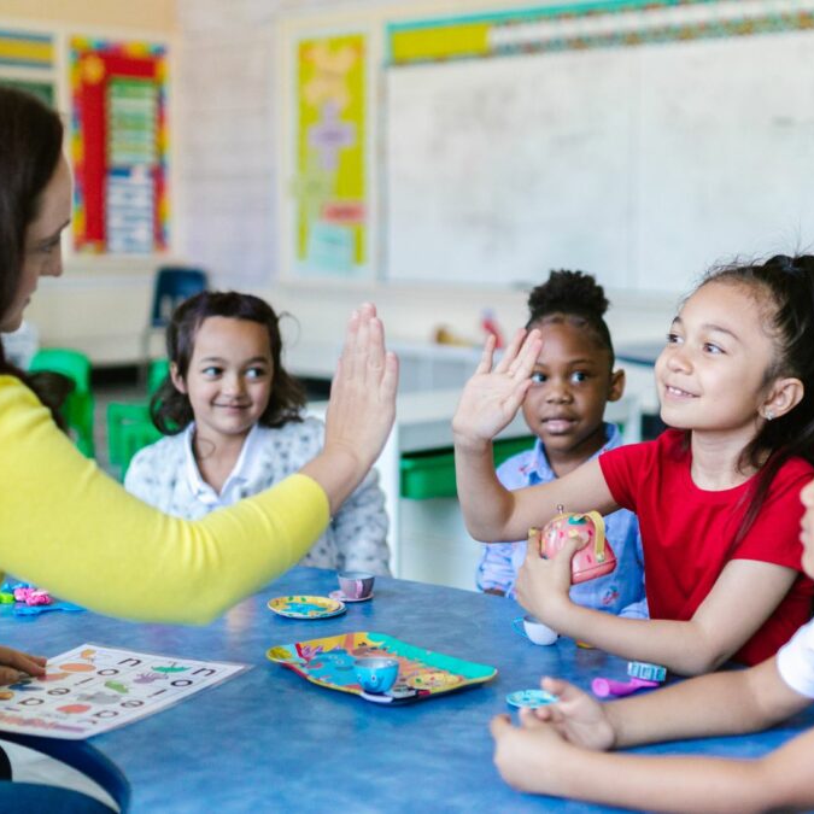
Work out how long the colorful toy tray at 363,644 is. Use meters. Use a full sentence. Tip to tip, the colorful toy tray at 363,644 measures about 0.22 m.
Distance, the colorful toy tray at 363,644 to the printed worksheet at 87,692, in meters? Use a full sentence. Measured in 3D, the distance from the colorful toy tray at 363,644 to the printed worksheet at 87,692 is 0.29 m.
